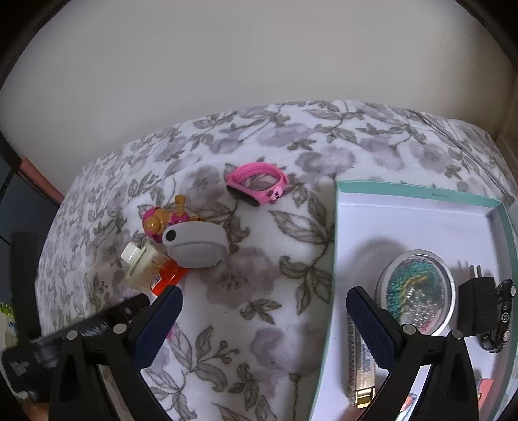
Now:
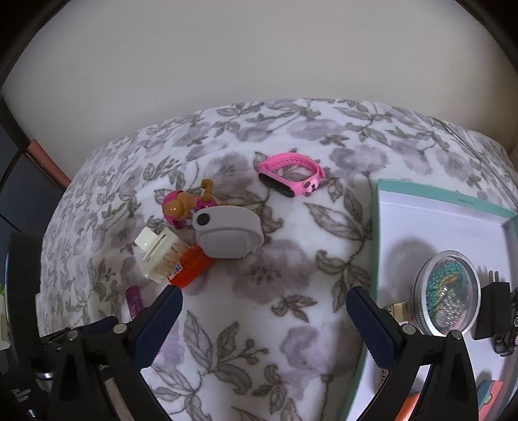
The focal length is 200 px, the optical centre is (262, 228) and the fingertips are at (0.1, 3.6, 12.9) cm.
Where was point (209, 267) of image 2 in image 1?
[185, 276]
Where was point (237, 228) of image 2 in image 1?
[202, 241]
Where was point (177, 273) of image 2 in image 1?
[157, 283]
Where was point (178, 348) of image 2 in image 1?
[164, 350]
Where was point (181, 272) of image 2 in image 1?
[160, 282]
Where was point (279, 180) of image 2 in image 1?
[244, 191]
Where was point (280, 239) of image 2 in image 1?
[247, 247]
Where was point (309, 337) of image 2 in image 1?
[275, 338]
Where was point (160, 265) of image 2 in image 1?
[143, 276]
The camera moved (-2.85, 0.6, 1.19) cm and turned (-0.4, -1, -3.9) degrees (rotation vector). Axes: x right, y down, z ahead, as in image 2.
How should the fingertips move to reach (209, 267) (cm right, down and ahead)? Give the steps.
Same point in image 1: (185, 276)
Lens distortion: too large to triangulate
Depth by eye: about 18.1 cm
Right of the camera: about -5.0 cm
Down from the camera: about 3.7 cm
From the fingertips = (right, down, depth) - fingertips = (-5.0, 3.7, 18.1) - (0.1, 3.6, 12.9) = (-5.1, 0.1, 5.2) cm
Between the fingers? no
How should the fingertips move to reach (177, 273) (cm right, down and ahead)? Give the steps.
Same point in image 1: (157, 283)
Lens distortion: too large to triangulate
Depth by eye: about 16.4 cm
Right of the camera: about -7.6 cm
Down from the camera: about 4.1 cm
From the fingertips = (right, down, depth) - fingertips = (-7.6, 4.1, 16.4) - (0.1, 3.6, 12.9) = (-7.7, 0.5, 3.5) cm
Between the fingers? no
